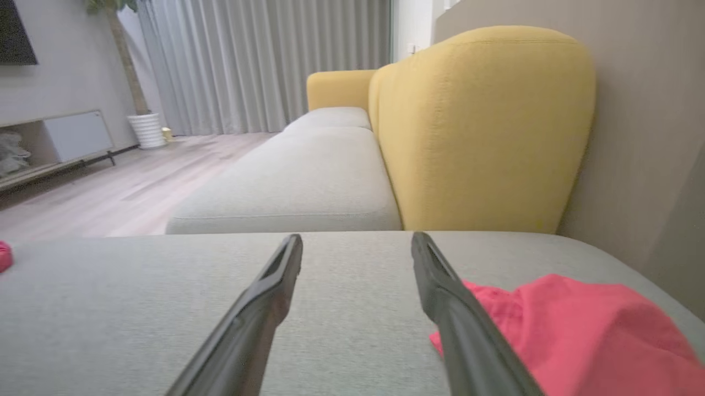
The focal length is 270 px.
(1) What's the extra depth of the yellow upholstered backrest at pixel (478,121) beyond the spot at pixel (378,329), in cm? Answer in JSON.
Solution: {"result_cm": 19.8}
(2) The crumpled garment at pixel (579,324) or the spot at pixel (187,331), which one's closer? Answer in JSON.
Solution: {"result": "crumpled garment at pixel (579,324)"}
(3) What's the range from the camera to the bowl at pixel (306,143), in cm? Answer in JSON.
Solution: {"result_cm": null}
